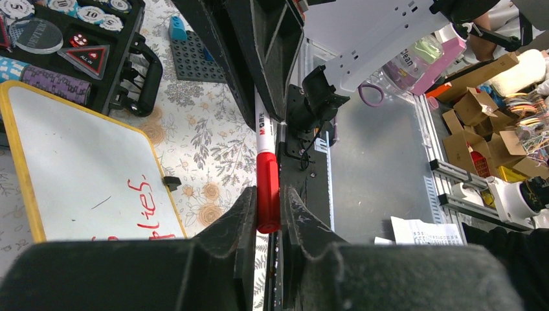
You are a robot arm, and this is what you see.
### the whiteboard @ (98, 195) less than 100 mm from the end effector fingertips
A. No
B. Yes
A. No

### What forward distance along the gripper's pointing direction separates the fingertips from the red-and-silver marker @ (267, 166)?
0.9 cm

